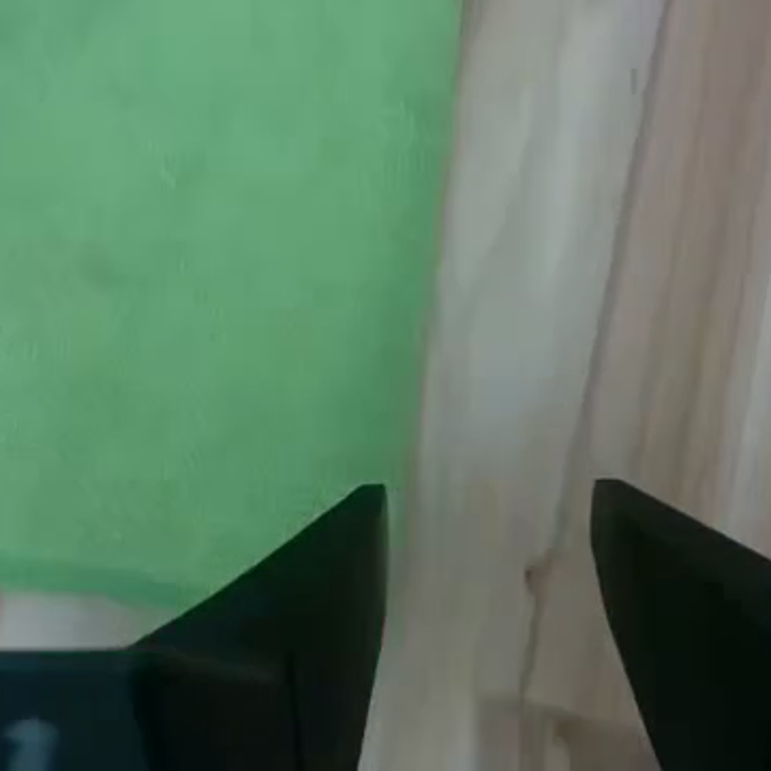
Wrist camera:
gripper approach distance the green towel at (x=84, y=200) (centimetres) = 5.0
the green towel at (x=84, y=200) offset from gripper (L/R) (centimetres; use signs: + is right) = -8.0
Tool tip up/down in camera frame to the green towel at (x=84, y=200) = up
